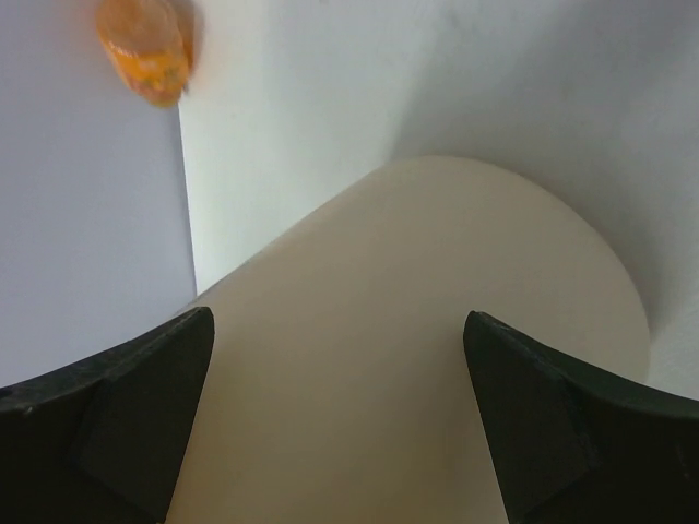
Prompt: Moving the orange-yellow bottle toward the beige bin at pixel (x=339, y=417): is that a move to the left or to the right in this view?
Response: Right.

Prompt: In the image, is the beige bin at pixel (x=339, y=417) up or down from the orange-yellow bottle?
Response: Down.

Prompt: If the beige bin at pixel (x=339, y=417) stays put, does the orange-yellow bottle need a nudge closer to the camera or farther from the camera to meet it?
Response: Closer.

